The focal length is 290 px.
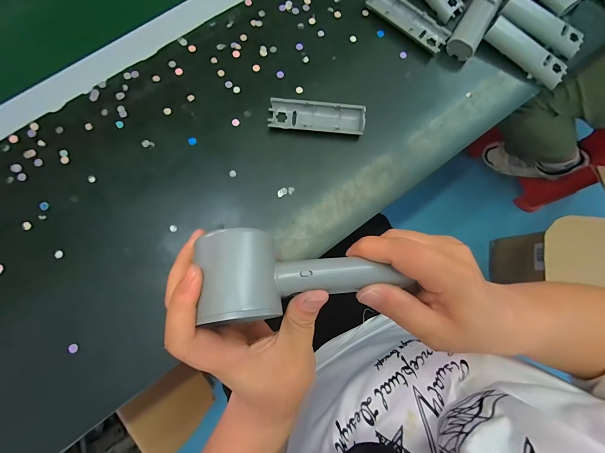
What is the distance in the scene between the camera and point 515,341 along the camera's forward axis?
0.233 metres

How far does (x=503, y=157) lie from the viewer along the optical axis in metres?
1.009

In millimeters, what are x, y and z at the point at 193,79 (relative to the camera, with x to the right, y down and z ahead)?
(-125, -168, 330)

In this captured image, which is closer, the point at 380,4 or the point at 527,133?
the point at 380,4

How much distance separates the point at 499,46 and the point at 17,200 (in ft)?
1.853

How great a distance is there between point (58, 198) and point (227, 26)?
27.0cm

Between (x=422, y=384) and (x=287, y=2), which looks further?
(x=287, y=2)

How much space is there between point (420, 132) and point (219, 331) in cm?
30.2

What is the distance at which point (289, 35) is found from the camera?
0.347 m

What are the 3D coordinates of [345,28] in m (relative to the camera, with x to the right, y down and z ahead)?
(0.053, -0.242, 0.354)

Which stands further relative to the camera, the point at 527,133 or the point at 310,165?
the point at 527,133

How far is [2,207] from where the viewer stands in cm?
29.6

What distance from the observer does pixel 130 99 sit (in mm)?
324

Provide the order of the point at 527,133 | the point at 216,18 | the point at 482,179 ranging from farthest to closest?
the point at 482,179 → the point at 527,133 → the point at 216,18

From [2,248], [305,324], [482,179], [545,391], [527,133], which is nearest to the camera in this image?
[305,324]

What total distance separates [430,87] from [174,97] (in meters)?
0.301

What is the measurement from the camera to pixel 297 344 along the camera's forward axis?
0.642 feet

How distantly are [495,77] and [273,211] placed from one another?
31.8cm

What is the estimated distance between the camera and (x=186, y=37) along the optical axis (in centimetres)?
33.9

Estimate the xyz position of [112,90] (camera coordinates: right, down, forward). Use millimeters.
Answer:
(-212, -152, 323)

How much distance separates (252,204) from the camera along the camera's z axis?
0.310 m

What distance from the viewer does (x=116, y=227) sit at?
0.299 m

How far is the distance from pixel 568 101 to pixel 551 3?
0.350 metres
